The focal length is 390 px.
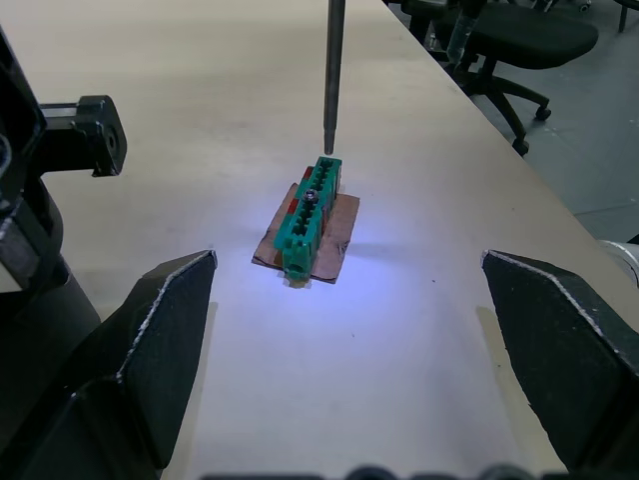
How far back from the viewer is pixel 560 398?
0.069 metres

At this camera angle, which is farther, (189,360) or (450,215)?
(450,215)

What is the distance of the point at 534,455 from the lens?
8.6 cm

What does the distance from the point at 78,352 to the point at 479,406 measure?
0.279 ft

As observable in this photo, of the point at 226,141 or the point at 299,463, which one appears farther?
the point at 226,141

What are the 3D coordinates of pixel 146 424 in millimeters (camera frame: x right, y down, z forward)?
(-27, 30, 62)

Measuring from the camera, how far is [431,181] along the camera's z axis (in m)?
0.154

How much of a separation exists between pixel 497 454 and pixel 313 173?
93mm

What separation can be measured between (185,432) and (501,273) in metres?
0.079

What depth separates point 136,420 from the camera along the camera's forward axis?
6.0 cm

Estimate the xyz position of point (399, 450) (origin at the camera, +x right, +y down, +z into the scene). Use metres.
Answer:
(0.018, 0.047, 0.086)

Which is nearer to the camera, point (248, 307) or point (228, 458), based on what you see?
point (228, 458)

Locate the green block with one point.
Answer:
[308,212]

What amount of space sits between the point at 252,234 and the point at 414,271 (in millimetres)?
54

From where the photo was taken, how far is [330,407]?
93 mm

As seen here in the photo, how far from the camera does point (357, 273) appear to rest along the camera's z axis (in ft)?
0.396

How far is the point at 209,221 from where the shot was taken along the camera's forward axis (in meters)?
0.135

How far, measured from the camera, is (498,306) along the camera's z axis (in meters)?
0.090
